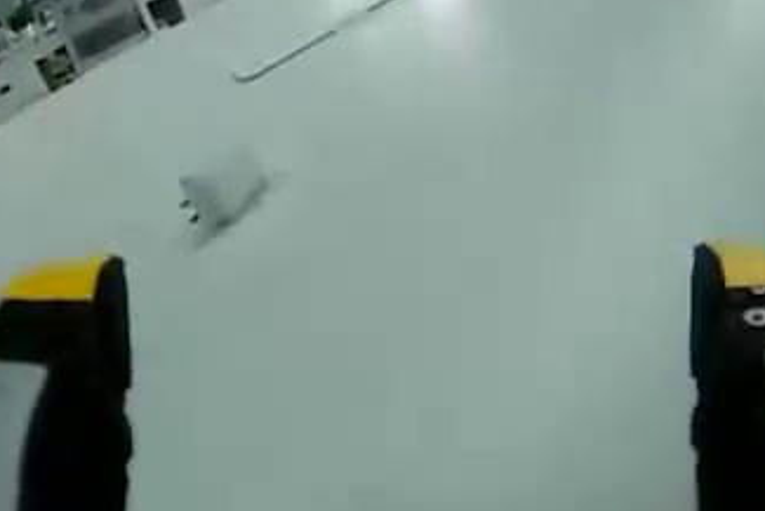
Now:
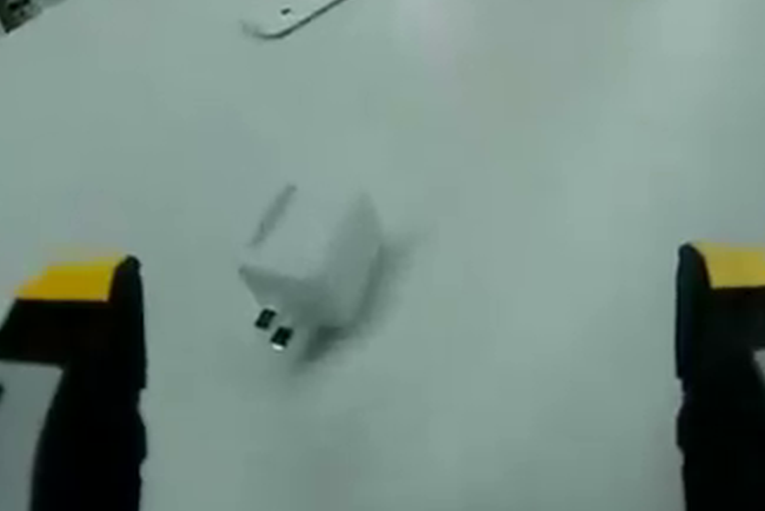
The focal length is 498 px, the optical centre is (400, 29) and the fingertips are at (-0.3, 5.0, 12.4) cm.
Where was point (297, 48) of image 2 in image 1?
[269, 88]
